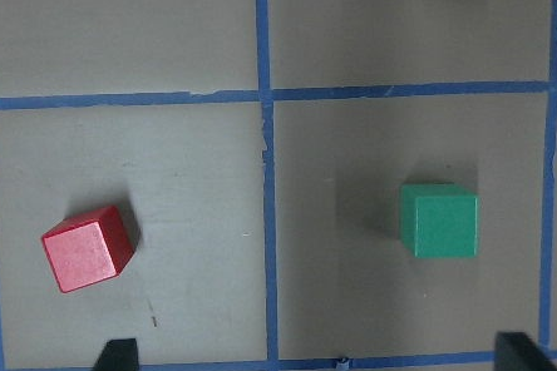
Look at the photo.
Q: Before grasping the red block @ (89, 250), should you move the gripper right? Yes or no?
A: No.
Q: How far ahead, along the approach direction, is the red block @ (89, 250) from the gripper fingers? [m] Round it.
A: 0.28
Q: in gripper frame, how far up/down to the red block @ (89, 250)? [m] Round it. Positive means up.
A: -0.06
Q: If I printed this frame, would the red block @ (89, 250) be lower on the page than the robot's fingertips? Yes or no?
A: No.
